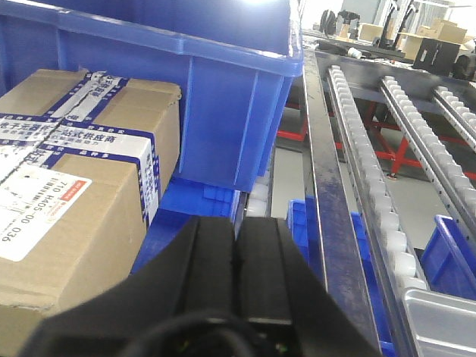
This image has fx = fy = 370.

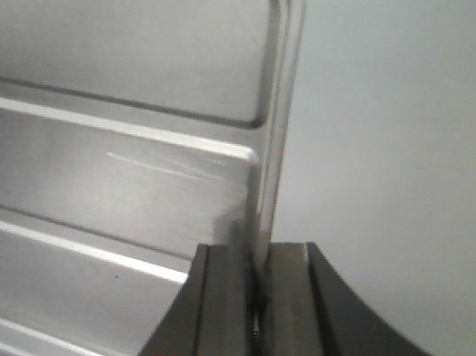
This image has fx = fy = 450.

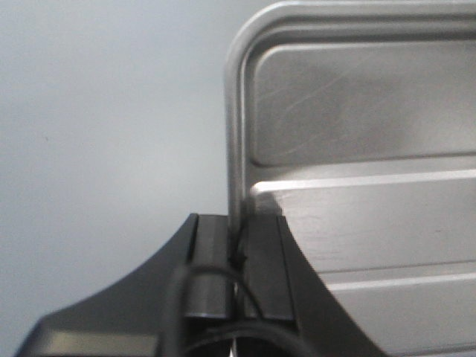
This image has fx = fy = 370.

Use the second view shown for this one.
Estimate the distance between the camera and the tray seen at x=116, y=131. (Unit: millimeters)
Somewhere near 149 mm.
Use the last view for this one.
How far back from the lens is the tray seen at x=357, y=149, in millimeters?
Its depth is about 141 mm.
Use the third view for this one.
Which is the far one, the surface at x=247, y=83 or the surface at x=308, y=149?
The surface at x=308, y=149, it's more distant.
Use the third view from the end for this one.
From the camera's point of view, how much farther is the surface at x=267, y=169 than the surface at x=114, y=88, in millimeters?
144 mm behind.
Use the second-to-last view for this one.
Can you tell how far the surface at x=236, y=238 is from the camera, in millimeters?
Approximately 134 mm.
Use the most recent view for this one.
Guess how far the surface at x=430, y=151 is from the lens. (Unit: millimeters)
141 mm from the camera.
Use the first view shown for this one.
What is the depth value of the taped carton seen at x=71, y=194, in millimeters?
Close to 234 mm.
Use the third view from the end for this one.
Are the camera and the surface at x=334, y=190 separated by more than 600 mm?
no
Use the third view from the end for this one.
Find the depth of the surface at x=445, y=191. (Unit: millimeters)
It's about 611 mm away.
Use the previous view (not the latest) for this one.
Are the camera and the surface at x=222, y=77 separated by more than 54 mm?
yes
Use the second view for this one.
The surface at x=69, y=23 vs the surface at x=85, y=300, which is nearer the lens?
Closer: the surface at x=69, y=23
